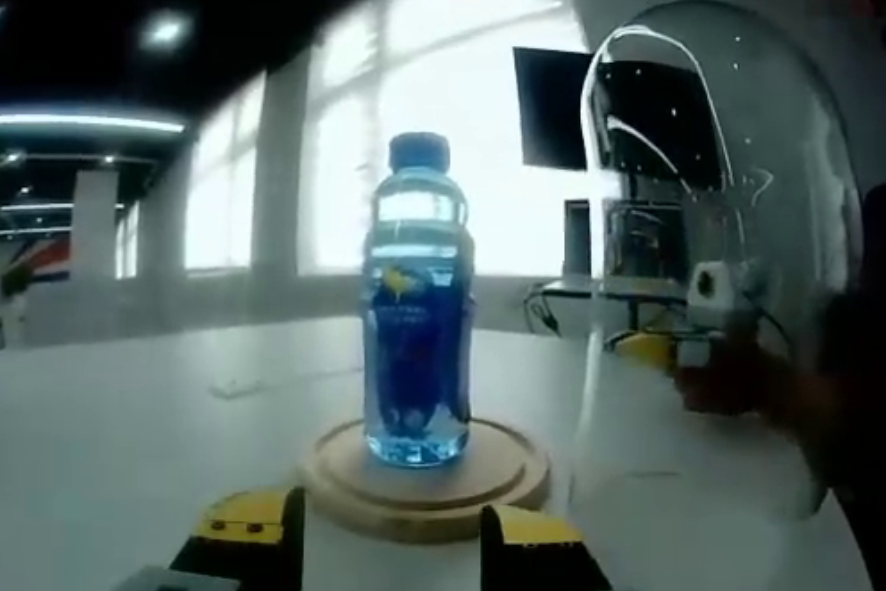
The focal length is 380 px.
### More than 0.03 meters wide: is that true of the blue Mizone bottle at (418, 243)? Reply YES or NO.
YES

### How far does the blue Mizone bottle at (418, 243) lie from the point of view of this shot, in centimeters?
Estimated at 20.6 centimeters.

